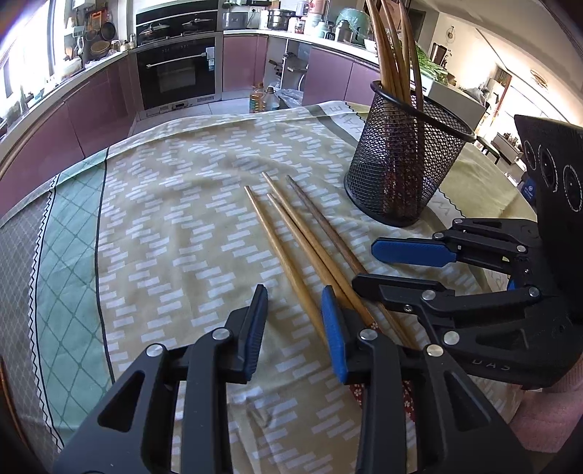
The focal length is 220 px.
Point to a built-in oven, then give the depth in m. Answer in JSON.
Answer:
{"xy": [179, 73], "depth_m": 1.492}

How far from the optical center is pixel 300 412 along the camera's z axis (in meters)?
0.090

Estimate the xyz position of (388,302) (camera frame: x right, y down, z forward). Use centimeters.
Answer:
(5.0, 3.5, 10.8)

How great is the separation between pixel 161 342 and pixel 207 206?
103 millimetres

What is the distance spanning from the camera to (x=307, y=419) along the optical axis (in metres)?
0.088

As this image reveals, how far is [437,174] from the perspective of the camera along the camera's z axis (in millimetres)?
138

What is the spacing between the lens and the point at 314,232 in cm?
16.1

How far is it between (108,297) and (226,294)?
3.35 inches

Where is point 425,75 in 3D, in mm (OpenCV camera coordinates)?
(452, -550, 521)

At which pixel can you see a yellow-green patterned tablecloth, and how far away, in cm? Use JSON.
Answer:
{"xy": [164, 219], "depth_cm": 14.9}

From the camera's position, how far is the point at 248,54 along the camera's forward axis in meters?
1.639

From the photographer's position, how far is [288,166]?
7.88 inches

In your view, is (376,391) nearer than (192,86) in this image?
Yes

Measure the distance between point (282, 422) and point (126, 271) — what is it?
13.3cm

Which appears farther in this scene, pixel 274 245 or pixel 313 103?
pixel 313 103

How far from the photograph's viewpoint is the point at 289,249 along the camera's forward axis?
150 mm

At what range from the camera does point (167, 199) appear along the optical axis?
16.0 centimetres

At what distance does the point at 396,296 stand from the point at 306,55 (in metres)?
1.625

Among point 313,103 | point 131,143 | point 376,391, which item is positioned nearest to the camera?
point 376,391
